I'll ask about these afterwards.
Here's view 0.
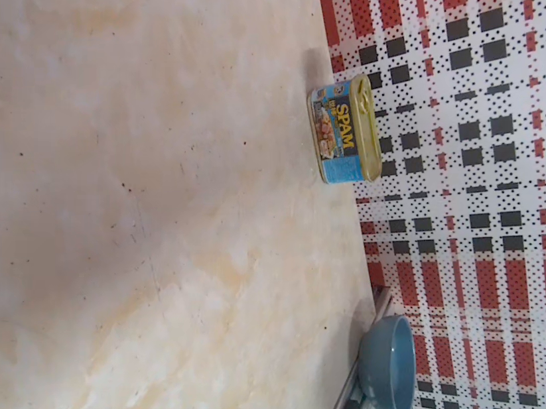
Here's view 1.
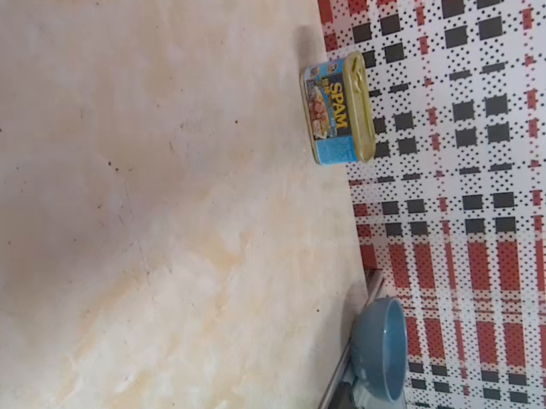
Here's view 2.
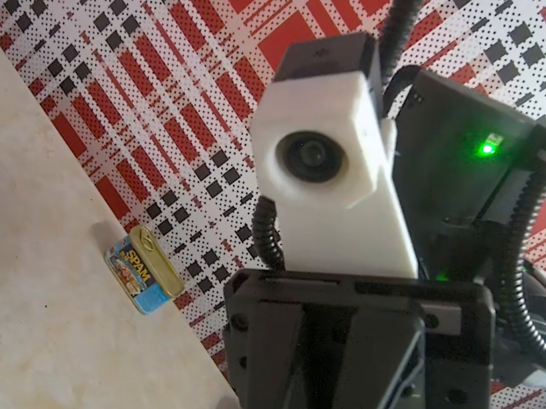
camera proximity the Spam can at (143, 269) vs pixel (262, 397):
pixel (262, 397)
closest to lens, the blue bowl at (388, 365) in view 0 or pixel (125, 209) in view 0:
pixel (125, 209) in view 0
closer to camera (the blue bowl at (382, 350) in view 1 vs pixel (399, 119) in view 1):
the blue bowl at (382, 350) in view 1
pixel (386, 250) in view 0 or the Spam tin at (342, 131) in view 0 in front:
the Spam tin at (342, 131) in view 0
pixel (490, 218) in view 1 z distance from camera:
59 cm
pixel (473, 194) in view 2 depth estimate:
21 cm
